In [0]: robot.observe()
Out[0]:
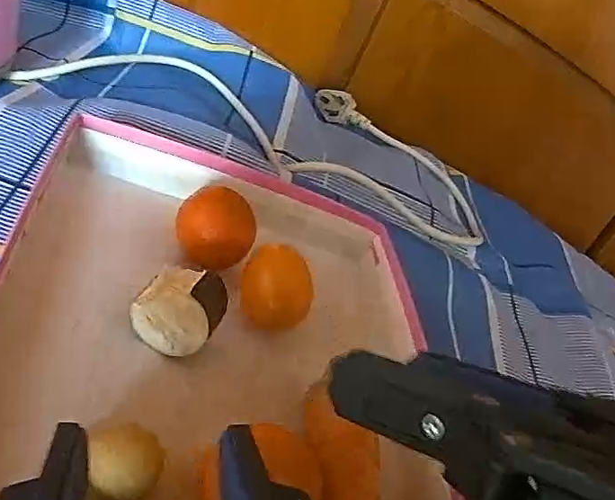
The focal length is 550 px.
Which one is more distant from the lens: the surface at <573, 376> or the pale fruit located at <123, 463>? the surface at <573, 376>
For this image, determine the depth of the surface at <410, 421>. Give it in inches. 4.9 in
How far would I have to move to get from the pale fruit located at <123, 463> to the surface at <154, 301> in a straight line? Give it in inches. 2.9 in
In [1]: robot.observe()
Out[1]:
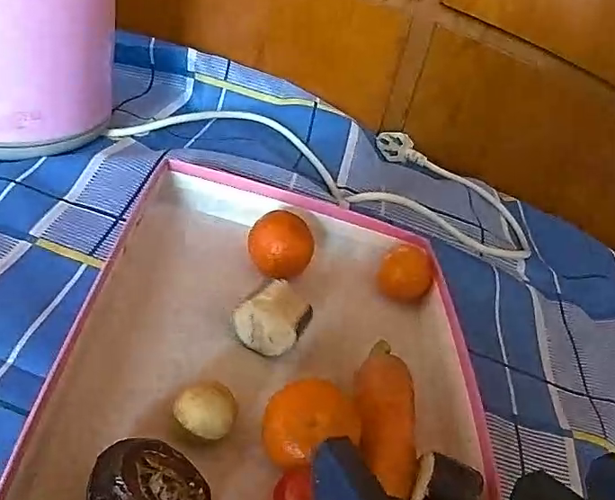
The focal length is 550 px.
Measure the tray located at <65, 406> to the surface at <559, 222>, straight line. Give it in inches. 20.6 in
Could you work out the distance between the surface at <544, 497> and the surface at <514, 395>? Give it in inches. 7.5 in
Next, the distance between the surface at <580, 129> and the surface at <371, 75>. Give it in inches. 9.4 in
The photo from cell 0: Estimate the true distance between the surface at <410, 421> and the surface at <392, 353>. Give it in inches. 6.0 in
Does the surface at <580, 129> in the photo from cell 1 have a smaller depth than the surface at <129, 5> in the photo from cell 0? no
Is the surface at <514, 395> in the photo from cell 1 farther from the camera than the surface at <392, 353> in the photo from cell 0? yes
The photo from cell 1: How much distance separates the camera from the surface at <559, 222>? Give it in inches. 21.8 in
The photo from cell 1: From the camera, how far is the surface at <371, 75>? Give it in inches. 21.1 in
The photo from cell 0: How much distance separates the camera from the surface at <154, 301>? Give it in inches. 8.2 in
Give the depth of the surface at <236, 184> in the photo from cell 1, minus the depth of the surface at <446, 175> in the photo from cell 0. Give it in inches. -5.2 in
